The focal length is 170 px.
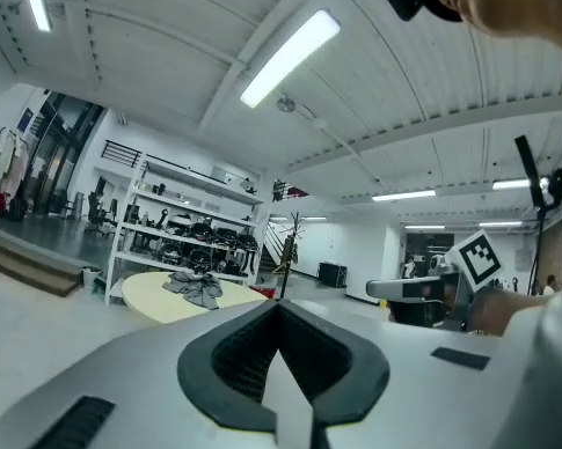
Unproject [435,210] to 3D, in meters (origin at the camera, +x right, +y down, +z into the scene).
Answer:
(4.233, -0.351, 3.947)

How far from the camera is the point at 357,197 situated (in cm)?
436.3

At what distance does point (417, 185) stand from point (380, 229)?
1.999 meters

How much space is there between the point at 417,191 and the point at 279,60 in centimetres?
294.3

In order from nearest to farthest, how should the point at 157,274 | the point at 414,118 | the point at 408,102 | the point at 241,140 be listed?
1. the point at 157,274
2. the point at 408,102
3. the point at 414,118
4. the point at 241,140

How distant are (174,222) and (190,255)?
48.9 centimetres

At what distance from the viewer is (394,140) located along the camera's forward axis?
1.877 metres

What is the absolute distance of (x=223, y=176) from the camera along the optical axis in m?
8.125

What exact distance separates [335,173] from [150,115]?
11.467 feet

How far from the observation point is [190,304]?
83.1 cm

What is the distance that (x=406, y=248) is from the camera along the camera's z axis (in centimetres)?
569.5

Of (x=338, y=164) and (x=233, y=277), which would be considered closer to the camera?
(x=233, y=277)

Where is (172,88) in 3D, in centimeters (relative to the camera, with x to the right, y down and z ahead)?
(-145.9, -184.1, 172.7)

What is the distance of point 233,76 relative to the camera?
4.516 ft

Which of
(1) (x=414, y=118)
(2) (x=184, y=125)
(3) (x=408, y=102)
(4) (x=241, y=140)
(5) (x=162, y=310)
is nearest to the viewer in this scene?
(5) (x=162, y=310)

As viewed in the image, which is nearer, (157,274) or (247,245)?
(157,274)

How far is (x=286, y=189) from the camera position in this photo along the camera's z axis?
677.5 cm

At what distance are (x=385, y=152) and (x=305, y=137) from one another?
127.1cm

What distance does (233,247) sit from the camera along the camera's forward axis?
2363 mm

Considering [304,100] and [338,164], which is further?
[338,164]

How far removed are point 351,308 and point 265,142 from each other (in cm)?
420.6

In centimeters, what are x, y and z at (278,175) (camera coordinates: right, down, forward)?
(-4.3, -100.3, 346.2)

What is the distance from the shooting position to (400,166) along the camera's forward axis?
101.99 inches
